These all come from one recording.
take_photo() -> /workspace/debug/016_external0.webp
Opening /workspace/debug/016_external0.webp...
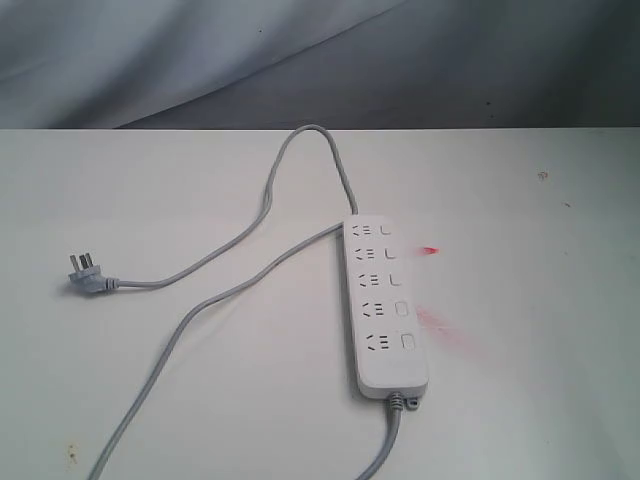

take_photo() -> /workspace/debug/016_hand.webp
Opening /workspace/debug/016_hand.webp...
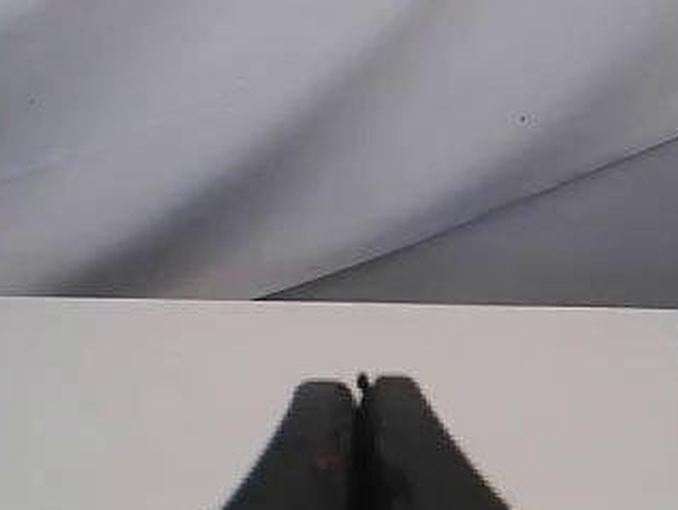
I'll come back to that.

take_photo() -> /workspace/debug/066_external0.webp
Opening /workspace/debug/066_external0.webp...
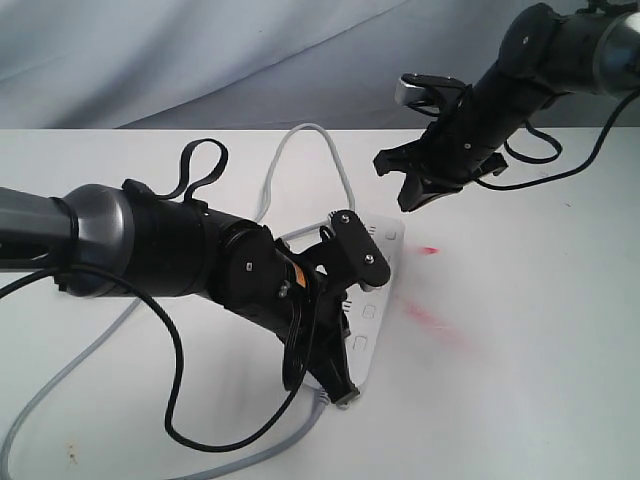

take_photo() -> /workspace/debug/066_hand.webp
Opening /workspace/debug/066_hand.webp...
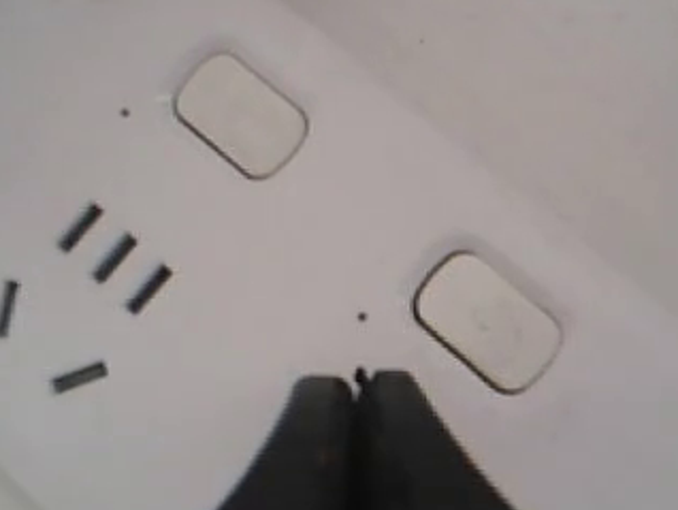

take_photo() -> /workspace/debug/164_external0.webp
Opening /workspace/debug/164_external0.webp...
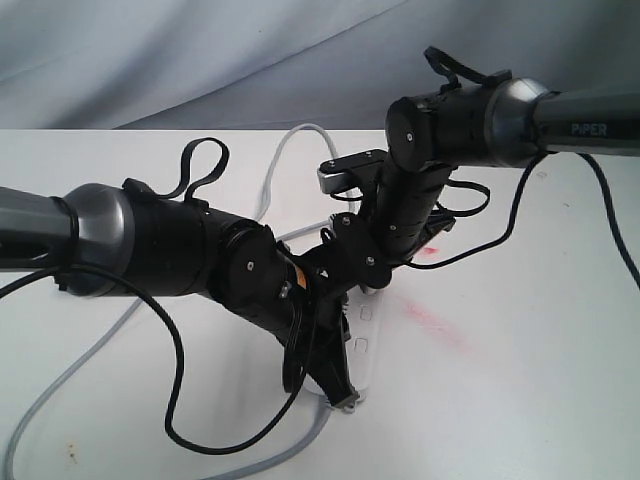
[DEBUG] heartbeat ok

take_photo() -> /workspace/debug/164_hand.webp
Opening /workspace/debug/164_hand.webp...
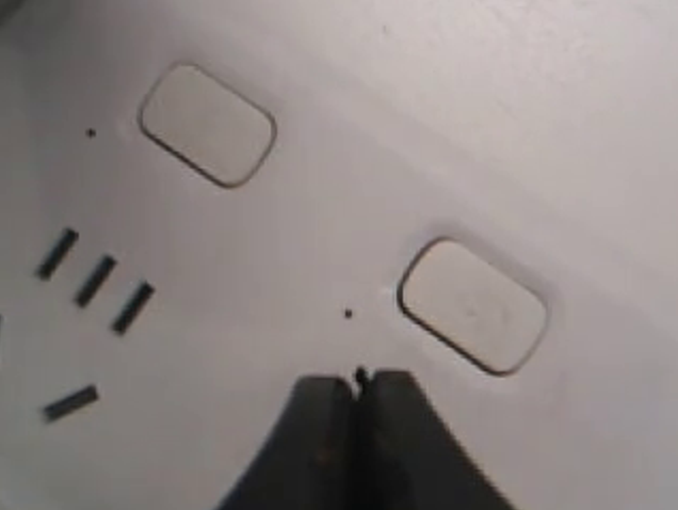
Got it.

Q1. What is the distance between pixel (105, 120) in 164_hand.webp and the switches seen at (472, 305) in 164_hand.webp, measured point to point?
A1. 62 mm

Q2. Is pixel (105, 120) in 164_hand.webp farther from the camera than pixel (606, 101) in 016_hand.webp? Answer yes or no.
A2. no

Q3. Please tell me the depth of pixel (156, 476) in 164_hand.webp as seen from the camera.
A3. 149 mm

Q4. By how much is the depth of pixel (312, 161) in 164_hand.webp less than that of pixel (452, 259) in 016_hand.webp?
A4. 810 mm

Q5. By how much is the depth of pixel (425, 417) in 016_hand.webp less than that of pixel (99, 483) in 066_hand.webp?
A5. 38 mm

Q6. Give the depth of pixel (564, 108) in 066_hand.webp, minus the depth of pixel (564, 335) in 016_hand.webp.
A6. -506 mm

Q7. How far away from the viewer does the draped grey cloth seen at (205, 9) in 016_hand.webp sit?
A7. 853 mm

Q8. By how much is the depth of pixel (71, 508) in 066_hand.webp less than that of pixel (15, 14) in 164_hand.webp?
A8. 21 mm

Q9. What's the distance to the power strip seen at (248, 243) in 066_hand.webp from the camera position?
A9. 143 mm

